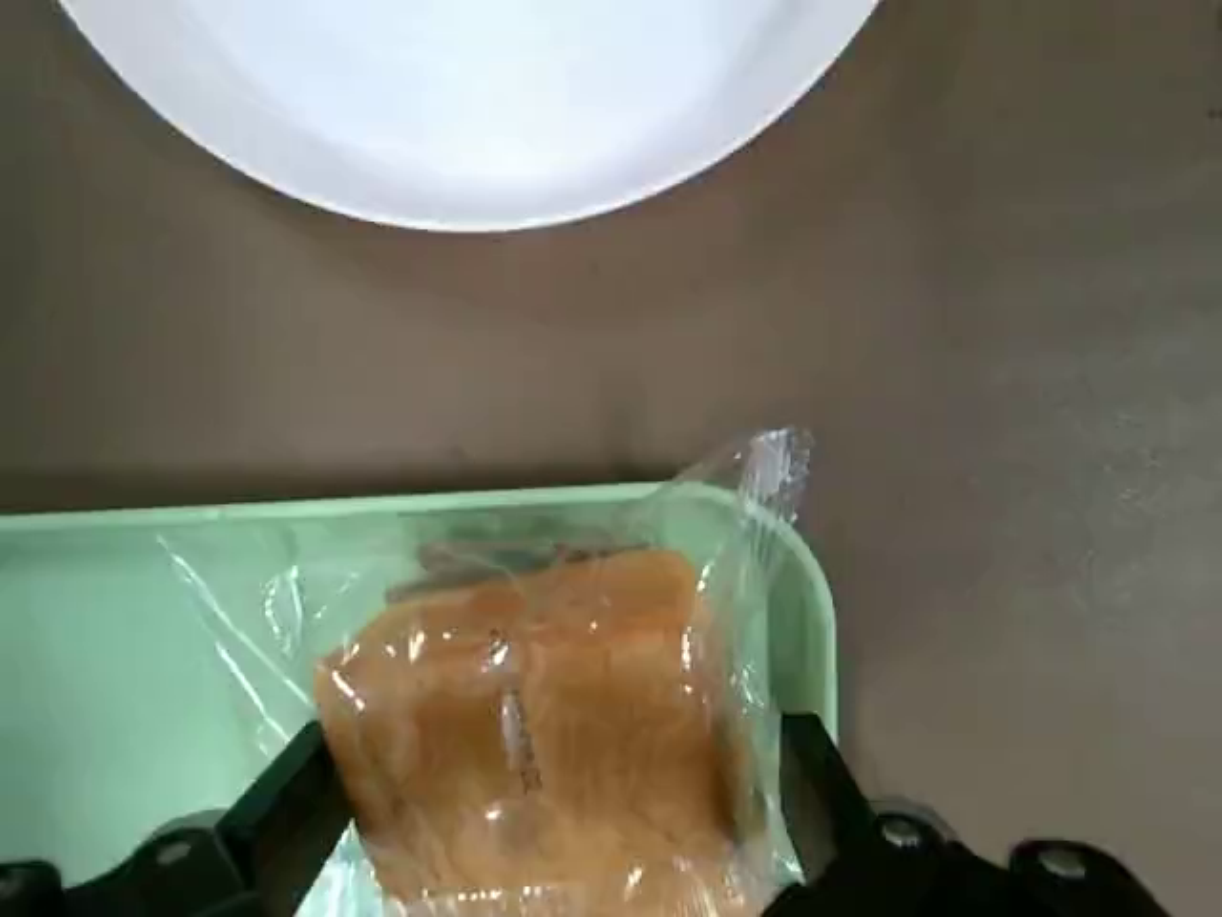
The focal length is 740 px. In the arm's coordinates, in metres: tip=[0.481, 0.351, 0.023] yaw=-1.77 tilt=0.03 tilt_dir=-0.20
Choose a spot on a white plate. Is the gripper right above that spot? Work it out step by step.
White plate: pixel (405, 113)
Where the gripper would land: (572, 721)
Offset right in the picture ≈ -0.035 m
Offset up in the picture ≈ 0.130 m
Picture right, in the arm's axes = (cos(yaw), sin(yaw)) = (cos(-1.77), sin(-1.77)) = (-0.198, -0.980)
Picture up, in the arm's axes = (-sin(yaw), cos(yaw)) = (0.980, -0.198)
Move = offset right × picture right + offset up × picture up = -0.035 × (-0.198, -0.980) + 0.130 × (0.980, -0.198) = (0.134, 0.009) m
Target = tip + move = (0.481, 0.351) + (0.134, 0.009) = (0.615, 0.360) m
Length of the move = √(0.134² + 0.009²) = 0.134 m
Lined up (within 0.02 m)? 0.134 ≥ 0.02, so no
